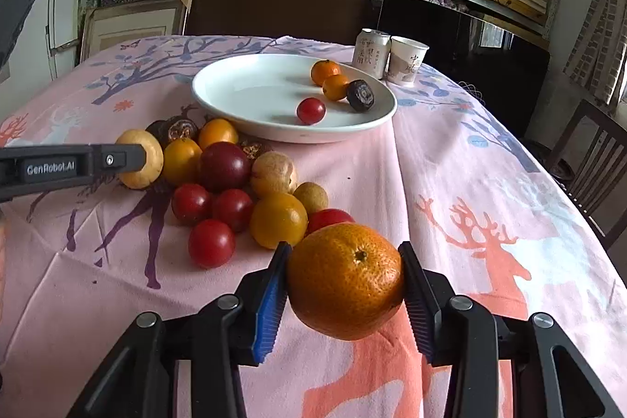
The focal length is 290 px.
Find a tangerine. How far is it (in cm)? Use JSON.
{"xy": [324, 69], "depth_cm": 39.3}
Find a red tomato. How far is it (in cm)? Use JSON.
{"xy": [211, 244], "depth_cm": 14.9}
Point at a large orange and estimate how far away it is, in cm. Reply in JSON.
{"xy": [345, 273], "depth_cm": 8.8}
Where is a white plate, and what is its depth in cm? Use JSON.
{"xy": [257, 91], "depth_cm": 36.0}
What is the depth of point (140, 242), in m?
0.156
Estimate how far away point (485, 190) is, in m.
0.280
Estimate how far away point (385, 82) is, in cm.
50.7
